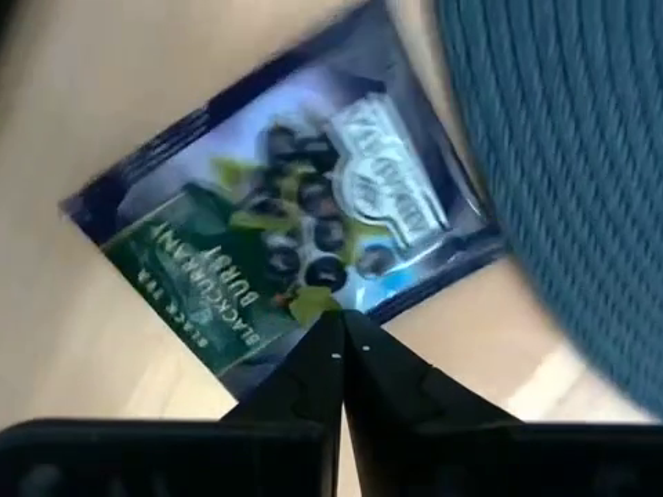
The dark tea packet at (286,236) and pixel (641,354): how much farther off is the second one, in centimetres? Round it. Tell me briefly.
Estimated 3 cm.
Which of pixel (97,211) and pixel (648,307) is at the front, depth-wise? Tell me briefly.
Pixel (97,211), I think.
I'd like the distance from the camera to pixel (221,320). Answer in centimetres. Round it. Answer in a sentence.
I'd say 10 cm.
What's the distance to pixel (210,231) from the camera position, in centimetres? Round it. Tell me briefly.
About 9 cm from the camera.
What's the distance to pixel (247,156) from the camera position, in centimetres? Round it. Tell me briefly.
Roughly 9 cm from the viewpoint.
Depth reading at pixel (506,155), in centimetres? Round it. Tell me briefly.
Approximately 10 cm.
